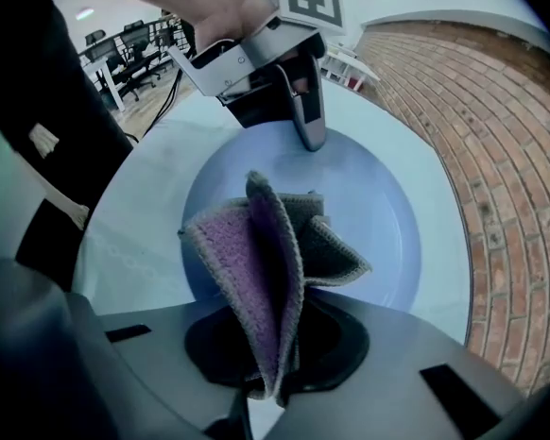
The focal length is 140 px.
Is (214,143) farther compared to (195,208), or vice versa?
(214,143)

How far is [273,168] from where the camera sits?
157mm

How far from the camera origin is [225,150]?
13.8 cm

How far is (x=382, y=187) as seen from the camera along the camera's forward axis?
0.566 feet

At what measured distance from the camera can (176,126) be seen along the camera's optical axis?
15.4 cm

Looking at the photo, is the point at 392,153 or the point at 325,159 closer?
the point at 325,159

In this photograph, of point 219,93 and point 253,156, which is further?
point 253,156

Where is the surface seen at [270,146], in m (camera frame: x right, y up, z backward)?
(-0.006, 0.085, -0.154)

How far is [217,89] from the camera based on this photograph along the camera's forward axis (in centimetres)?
8.6

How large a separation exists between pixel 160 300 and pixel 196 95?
11.61 inches

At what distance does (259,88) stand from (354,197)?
0.563 feet

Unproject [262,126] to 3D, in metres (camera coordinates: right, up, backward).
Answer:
(-0.015, 0.105, -0.143)

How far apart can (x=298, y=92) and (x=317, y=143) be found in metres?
0.063

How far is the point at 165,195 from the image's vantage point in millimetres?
127

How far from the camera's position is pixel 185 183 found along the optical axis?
135mm

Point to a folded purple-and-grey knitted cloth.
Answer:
(264, 259)

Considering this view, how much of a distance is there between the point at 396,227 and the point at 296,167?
0.167 m

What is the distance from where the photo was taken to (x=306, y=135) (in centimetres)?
14.0
